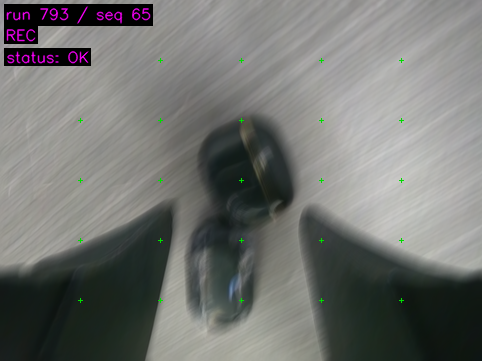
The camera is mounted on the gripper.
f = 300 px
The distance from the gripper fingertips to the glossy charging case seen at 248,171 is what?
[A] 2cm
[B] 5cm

[A]

